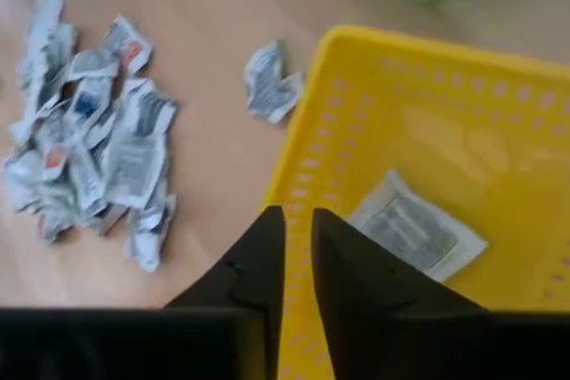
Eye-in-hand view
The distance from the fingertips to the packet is 7.6 centimetres.
